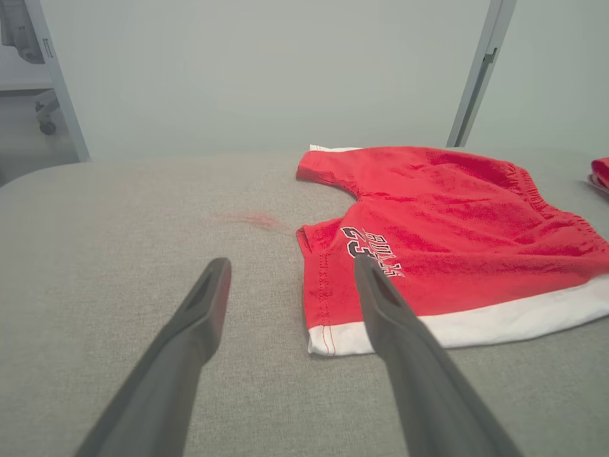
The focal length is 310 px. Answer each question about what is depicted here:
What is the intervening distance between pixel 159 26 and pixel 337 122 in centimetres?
45.8

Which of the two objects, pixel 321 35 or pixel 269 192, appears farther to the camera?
pixel 321 35

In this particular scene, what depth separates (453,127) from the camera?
2.974ft

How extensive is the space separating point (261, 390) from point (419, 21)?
2.778 feet

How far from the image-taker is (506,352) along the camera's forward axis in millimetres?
234

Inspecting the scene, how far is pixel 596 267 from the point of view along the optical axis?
0.263m

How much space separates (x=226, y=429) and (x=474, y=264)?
23.6cm

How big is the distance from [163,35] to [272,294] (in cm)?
67.8

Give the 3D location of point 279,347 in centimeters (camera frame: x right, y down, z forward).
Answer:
(-1.8, 8.6, 22.1)

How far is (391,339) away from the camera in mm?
73

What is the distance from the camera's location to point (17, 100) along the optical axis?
2.373 m

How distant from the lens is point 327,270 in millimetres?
244

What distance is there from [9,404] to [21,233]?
0.201m

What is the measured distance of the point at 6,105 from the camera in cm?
228.4

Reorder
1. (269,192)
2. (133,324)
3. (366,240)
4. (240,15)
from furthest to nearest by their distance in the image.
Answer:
1. (240,15)
2. (269,192)
3. (366,240)
4. (133,324)

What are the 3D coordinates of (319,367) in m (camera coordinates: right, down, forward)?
(0.011, 0.097, 0.214)

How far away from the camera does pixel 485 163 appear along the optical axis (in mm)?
412

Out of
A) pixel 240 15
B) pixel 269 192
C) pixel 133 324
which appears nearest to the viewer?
pixel 133 324

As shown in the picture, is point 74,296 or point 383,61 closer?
point 74,296

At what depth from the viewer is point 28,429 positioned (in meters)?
0.170

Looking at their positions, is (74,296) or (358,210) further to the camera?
(358,210)

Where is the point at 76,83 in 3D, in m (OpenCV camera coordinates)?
(-0.515, -0.329, 0.693)

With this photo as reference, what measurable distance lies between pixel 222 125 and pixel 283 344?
69.3cm
